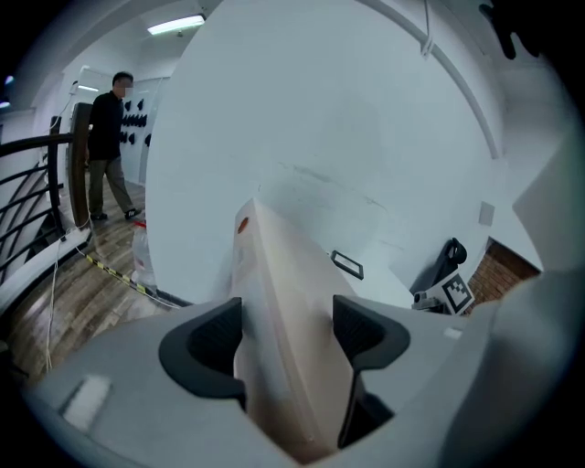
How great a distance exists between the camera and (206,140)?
41.8 centimetres

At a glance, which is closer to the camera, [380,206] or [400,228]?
[380,206]

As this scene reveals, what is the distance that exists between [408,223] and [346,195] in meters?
0.41

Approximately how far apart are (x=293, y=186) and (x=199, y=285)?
0.74 m

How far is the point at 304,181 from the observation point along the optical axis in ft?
1.65

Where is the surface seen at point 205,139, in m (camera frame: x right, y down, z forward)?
(-0.315, -0.350, 0.416)

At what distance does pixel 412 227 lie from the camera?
599mm

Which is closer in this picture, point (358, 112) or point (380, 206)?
point (358, 112)

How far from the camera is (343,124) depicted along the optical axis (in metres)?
0.42

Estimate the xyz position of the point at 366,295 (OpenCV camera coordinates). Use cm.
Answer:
(27.1, 22.5, 42.0)

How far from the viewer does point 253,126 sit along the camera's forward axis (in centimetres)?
41.3

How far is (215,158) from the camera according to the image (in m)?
0.45

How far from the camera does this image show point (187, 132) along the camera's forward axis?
0.39 metres

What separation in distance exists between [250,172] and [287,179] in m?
0.14

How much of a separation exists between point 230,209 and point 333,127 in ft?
1.67

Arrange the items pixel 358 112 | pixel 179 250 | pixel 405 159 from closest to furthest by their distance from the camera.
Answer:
pixel 358 112 < pixel 405 159 < pixel 179 250

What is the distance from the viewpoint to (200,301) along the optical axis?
28.85 inches
